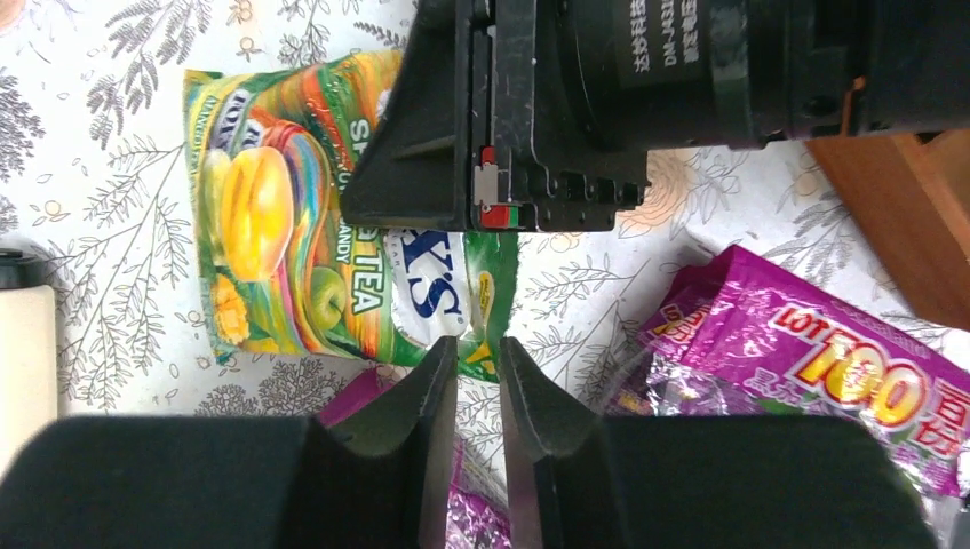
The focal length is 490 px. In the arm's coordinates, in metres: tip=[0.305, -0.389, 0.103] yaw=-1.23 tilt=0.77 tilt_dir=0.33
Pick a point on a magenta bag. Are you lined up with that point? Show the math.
Magenta bag: at (758, 348)
Going straight down, the gripper lands at: (480, 299)
Error right in the picture ≈ 0.110 m
Error up in the picture ≈ -0.013 m
Picture right, in the arm's axes = (cos(yaw), sin(yaw)) = (cos(-1.23), sin(-1.23)) = (0.334, -0.942)
Picture up, in the arm's axes = (-sin(yaw), cos(yaw)) = (0.942, 0.334)
Move = error right × picture right + error up × picture up = 0.110 × (0.334, -0.942) + (-0.013) × (0.942, 0.334) = (0.024, -0.108) m
Target = tip + move = (0.305, -0.389) + (0.024, -0.108) = (0.329, -0.497) m
Length of the move = √(0.024² + (-0.108)²) = 0.111 m
Lined up (within 0.02 m)? 0.111 ≥ 0.02, so no
